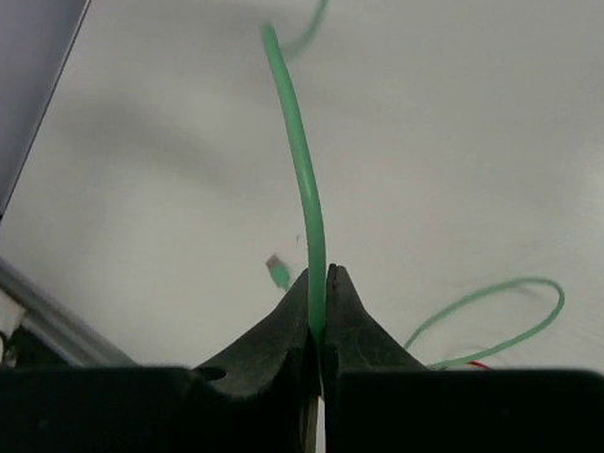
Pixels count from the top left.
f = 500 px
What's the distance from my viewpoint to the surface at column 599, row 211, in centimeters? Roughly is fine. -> About 33 centimeters.
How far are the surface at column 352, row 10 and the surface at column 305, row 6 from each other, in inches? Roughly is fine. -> 2 inches
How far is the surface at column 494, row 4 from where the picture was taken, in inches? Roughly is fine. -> It's roughly 15 inches from the lens.
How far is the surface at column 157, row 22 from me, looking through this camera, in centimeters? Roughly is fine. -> Close to 59 centimeters.
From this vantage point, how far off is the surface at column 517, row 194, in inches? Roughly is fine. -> Its depth is about 14 inches.
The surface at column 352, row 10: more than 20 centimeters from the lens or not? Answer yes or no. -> yes
